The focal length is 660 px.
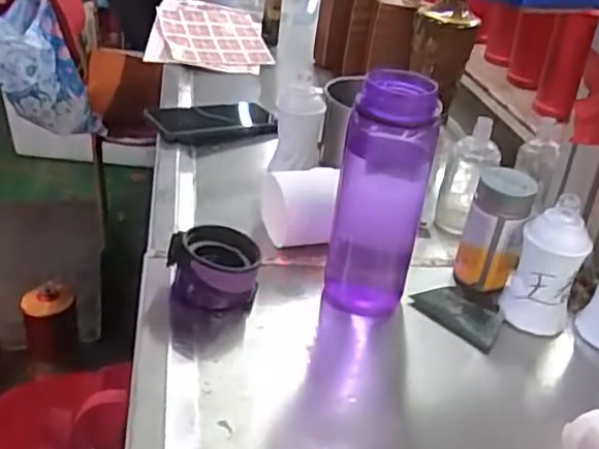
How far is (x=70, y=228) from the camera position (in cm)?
165.3

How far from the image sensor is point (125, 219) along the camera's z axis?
2.073 metres

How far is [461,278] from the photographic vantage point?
618 millimetres

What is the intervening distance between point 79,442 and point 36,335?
17.95 inches

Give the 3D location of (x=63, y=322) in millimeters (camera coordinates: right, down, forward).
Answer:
(-484, 201, 1398)

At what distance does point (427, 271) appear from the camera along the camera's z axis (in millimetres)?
643

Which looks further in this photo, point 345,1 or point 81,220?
point 81,220

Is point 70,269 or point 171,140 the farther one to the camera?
point 70,269

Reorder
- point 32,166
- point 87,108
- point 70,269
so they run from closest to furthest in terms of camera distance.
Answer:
point 87,108 < point 70,269 < point 32,166

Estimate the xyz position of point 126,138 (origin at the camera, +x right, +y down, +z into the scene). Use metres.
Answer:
(-0.382, -0.190, 1.488)

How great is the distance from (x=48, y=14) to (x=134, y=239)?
83.3cm

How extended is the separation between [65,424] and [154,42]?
0.605 m

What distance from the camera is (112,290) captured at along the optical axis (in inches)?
78.96

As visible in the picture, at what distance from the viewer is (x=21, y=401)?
874 mm

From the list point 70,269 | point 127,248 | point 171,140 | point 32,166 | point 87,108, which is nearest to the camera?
point 171,140

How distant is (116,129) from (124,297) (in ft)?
2.145

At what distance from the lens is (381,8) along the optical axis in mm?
1004

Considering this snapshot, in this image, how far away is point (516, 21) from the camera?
1.153m

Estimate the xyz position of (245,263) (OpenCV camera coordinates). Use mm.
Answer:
(-44, 32, 549)

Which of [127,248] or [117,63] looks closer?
[117,63]

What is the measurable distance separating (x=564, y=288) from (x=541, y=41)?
76.6 cm

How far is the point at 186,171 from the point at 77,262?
0.856 metres

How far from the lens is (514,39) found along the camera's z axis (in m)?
1.183
